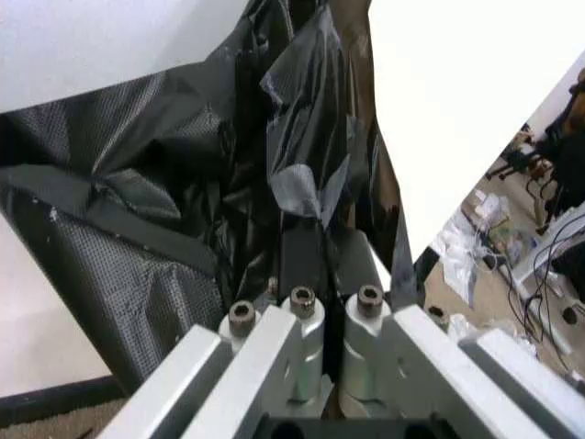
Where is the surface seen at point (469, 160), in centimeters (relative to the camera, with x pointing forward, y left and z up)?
(50.5, -30.2, 7.6)

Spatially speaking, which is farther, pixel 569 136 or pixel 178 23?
pixel 569 136

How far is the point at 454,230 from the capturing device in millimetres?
1464

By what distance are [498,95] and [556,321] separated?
1600mm

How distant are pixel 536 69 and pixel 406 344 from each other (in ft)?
1.719

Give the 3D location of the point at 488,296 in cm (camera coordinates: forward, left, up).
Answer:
(130.7, -86.6, -25.5)

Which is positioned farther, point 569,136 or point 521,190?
point 521,190

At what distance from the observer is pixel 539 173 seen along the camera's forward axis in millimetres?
3301

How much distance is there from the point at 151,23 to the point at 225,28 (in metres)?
0.053

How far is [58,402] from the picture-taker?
0.400 m

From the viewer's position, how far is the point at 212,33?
0.227 metres

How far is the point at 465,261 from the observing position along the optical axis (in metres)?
1.361

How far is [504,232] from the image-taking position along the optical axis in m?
1.770

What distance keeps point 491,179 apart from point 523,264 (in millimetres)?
1622

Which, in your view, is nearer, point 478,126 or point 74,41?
point 74,41

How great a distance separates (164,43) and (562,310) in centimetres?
216.7

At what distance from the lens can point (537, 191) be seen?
3138mm

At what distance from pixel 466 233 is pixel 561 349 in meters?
0.555

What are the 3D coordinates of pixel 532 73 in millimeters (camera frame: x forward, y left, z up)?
(436, -354, 161)

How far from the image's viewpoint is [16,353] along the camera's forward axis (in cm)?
32.7

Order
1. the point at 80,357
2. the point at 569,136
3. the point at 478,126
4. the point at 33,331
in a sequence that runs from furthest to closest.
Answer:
the point at 569,136, the point at 478,126, the point at 80,357, the point at 33,331

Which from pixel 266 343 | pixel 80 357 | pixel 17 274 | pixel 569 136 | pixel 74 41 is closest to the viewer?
pixel 266 343

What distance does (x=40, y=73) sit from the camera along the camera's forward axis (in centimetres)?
19.7
